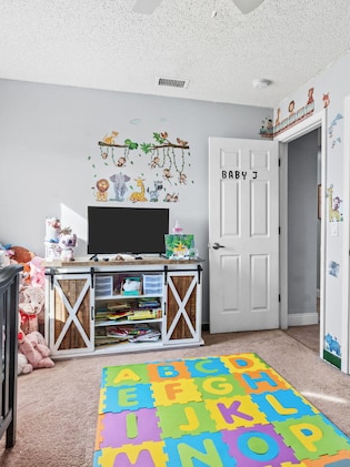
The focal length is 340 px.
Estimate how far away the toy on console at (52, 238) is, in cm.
295.9
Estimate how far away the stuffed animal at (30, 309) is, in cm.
283.0
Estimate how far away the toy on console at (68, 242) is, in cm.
292.7
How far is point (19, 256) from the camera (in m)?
3.000
